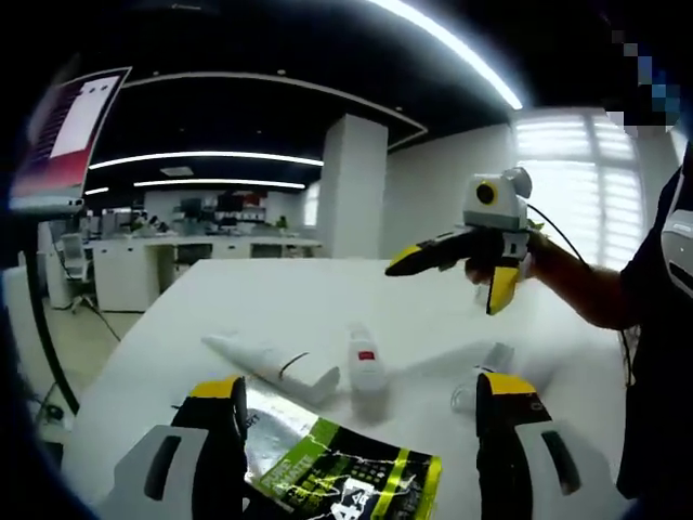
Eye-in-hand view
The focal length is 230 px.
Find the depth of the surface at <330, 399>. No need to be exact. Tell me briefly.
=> The surface at <330, 399> is at a depth of 0.18 m.
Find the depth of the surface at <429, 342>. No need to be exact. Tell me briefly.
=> The surface at <429, 342> is at a depth of 0.30 m.
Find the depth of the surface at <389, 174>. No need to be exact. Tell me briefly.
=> The surface at <389, 174> is at a depth of 4.16 m.
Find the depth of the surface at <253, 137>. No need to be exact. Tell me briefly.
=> The surface at <253, 137> is at a depth of 3.46 m.
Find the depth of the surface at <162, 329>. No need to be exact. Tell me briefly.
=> The surface at <162, 329> is at a depth of 0.23 m.
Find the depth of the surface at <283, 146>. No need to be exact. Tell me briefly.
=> The surface at <283, 146> is at a depth of 4.06 m.
